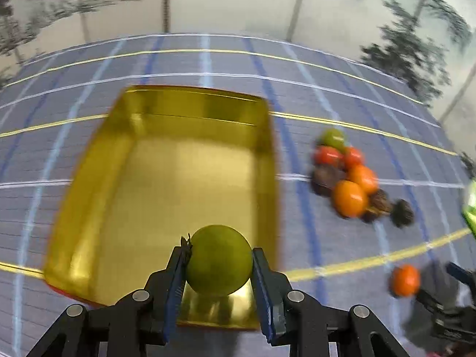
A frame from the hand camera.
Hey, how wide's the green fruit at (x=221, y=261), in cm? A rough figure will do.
3
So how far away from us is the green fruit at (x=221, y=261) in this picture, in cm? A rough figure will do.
10
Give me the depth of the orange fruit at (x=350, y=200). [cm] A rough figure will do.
21
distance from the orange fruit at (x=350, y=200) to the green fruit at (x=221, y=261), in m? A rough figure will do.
0.18
